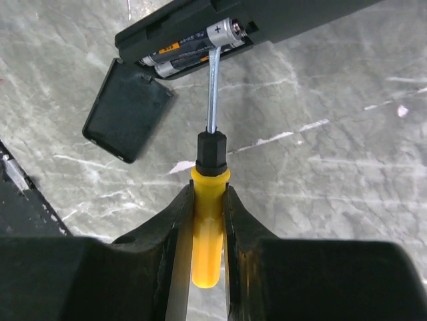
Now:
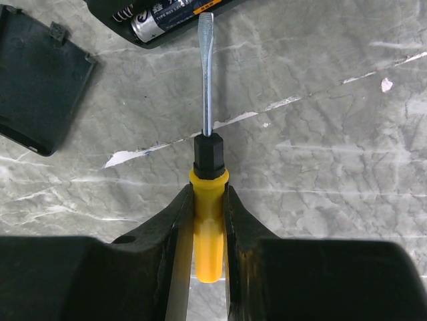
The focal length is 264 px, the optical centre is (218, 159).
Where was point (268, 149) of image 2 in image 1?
[301, 162]
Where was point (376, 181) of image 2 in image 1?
[397, 191]
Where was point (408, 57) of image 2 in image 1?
[420, 88]
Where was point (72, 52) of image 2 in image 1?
[155, 88]
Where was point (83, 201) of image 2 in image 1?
[150, 200]
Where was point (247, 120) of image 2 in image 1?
[285, 138]
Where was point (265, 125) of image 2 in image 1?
[299, 142]
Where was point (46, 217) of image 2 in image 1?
[120, 211]
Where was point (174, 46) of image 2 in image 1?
[230, 82]
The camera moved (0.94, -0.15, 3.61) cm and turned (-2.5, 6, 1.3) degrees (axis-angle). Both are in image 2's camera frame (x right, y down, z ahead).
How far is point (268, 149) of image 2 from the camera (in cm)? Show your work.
In image 1: (301, 162)
Lens distortion: small
Corrected for the turn = (301, 162) rotated by (2.5, -6, -1.3) degrees = (271, 149)
Parallax in x = 271 - 268 = 3 px, too small to triangulate
Depth by eye ≈ 14.2 cm
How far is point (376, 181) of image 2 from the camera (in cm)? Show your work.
In image 1: (397, 191)
Lens distortion: small
Corrected for the turn = (397, 191) rotated by (2.5, -6, -1.3) degrees = (359, 174)
Parallax in x = 359 - 376 = -17 px
Pixels from centre = 359 - 218 = 141 px
Depth = (focal length × move right - pixels from centre × move ahead) / parallax = (264 × 0.94 - 141 × 3.61) / (-17) = (248.16 - 509.01) / (-17) = -260.85 / (-17) = 15.3 cm
